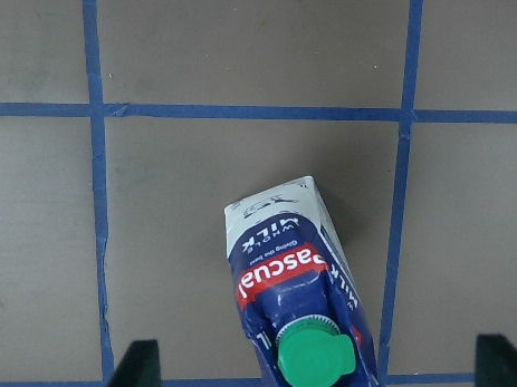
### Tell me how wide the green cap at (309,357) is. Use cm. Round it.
3 cm

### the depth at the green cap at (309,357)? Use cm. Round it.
23 cm

